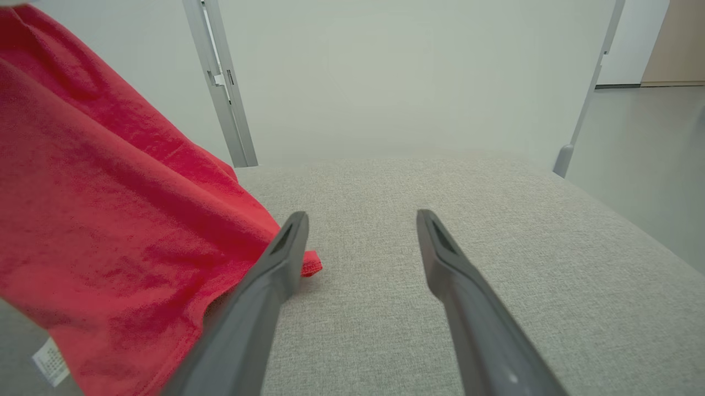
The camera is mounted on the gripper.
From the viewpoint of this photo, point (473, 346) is 6 centimetres away.
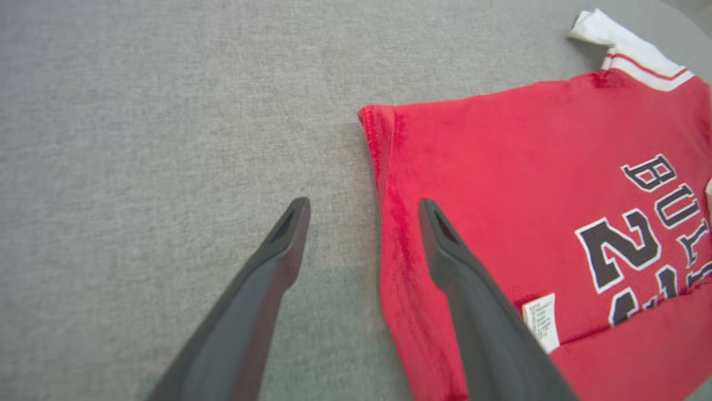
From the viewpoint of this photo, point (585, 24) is 26 centimetres away.
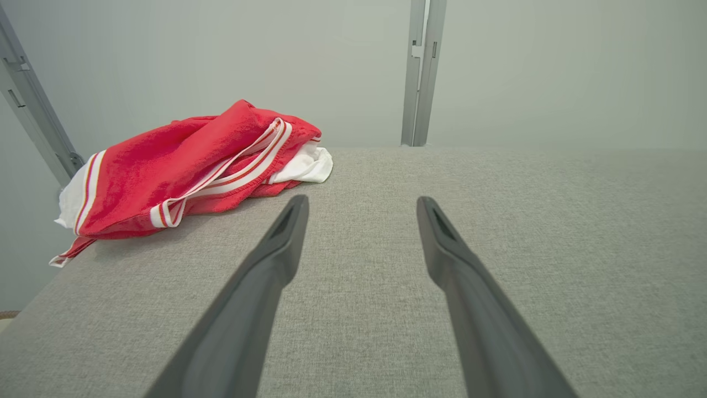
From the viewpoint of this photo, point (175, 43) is 64 centimetres away.
